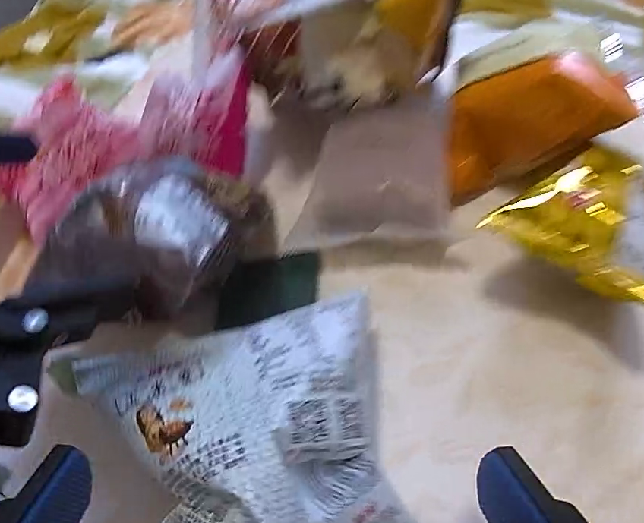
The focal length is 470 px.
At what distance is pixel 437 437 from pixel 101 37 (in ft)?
3.086

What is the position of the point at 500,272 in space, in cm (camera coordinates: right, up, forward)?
(8.5, -0.4, 21.2)

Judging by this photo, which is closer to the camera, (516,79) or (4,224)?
(516,79)

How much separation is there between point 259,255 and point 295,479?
13.2 centimetres

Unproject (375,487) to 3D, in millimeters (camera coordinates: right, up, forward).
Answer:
(18, -69, 131)

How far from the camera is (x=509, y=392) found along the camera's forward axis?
182 millimetres

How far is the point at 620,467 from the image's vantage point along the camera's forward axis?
15.3 cm

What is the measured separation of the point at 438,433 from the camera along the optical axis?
0.178 m

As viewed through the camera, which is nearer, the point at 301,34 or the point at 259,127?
the point at 301,34

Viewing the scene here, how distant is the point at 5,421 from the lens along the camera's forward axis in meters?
0.082

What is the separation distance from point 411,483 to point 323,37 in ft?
0.669

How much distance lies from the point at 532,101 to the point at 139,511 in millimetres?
253

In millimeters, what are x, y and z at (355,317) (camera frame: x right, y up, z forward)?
(12, -20, 168)

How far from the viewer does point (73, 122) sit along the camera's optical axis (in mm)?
253

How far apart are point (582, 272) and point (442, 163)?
0.277 ft

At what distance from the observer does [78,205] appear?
0.595ft

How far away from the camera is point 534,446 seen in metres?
0.167

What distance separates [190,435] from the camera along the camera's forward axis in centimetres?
13.9

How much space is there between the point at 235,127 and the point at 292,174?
0.139 feet

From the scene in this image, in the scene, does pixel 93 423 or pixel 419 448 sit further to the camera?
pixel 93 423

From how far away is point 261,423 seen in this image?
0.135m

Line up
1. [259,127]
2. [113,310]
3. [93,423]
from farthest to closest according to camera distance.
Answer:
1. [259,127]
2. [93,423]
3. [113,310]

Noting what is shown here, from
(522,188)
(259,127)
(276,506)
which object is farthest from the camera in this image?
(259,127)
